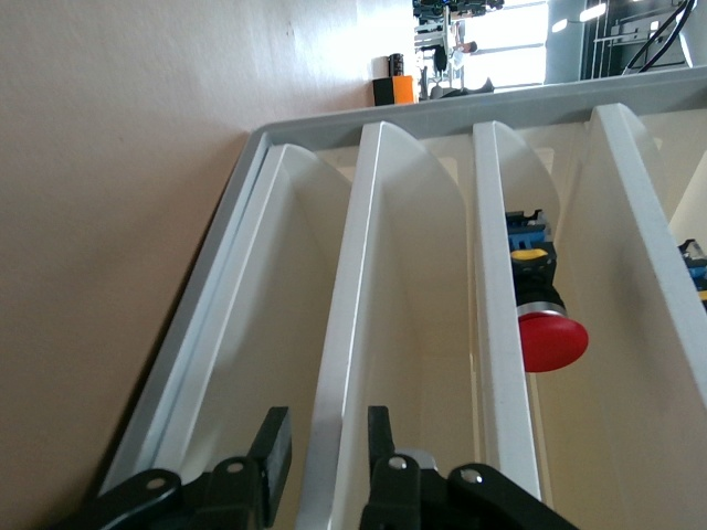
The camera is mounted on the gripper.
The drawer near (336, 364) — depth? 0.175 meters
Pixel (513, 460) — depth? 0.143 meters
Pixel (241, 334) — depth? 0.218 meters
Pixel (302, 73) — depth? 0.385 meters
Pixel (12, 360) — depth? 0.133 meters
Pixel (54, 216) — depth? 0.147 meters
